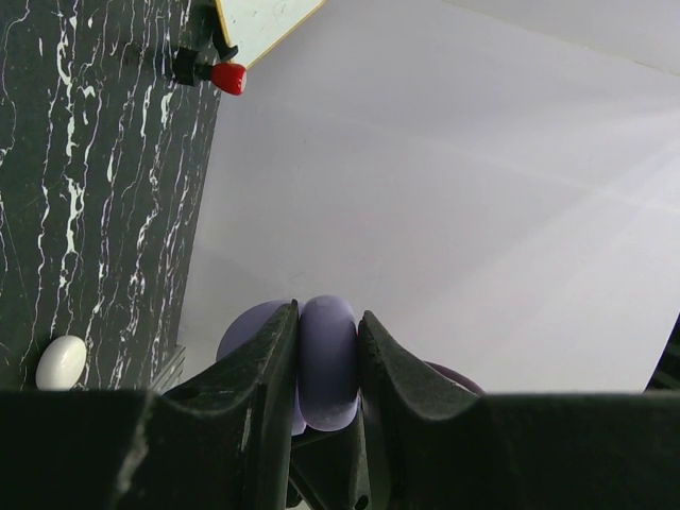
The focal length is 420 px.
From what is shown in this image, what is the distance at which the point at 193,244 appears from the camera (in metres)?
0.774

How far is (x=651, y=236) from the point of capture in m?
0.788

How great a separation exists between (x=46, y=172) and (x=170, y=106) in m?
0.233

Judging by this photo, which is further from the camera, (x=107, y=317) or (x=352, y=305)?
(x=352, y=305)

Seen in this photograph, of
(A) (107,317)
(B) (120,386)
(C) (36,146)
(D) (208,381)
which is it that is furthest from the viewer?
(B) (120,386)

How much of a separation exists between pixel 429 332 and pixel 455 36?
1.784 ft

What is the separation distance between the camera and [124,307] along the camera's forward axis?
485 mm

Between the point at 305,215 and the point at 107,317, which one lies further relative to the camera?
the point at 305,215

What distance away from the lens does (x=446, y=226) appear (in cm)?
77.8

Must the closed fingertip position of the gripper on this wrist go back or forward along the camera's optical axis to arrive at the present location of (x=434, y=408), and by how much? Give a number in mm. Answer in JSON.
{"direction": "back", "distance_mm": 116}

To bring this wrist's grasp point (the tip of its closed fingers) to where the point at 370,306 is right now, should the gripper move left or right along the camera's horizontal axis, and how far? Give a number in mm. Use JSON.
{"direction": "right", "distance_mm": 75}

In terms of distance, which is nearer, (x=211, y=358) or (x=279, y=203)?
(x=279, y=203)

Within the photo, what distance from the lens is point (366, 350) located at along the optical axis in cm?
9.8

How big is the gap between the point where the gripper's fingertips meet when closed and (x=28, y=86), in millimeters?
245

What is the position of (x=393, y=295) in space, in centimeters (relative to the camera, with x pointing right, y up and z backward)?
(11.7, -7.3, -79.6)

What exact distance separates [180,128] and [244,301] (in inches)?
14.28

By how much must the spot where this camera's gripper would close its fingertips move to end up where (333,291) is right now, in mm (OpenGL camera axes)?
(3, -46, -646)

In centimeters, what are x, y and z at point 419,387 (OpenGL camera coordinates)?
(1.6, -2.3, -7.5)

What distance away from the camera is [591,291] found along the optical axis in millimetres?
801

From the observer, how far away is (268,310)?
0.156 meters

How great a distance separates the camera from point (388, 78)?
74.1 centimetres

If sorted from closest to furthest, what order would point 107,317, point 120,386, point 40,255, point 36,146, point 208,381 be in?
point 208,381 < point 36,146 < point 40,255 < point 107,317 < point 120,386

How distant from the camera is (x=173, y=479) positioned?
3.0 cm

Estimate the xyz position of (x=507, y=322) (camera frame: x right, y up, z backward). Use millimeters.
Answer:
(340, -126, -806)

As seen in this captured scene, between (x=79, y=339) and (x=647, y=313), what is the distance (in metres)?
0.956

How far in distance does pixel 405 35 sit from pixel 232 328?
73.3 centimetres

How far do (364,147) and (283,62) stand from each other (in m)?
0.207
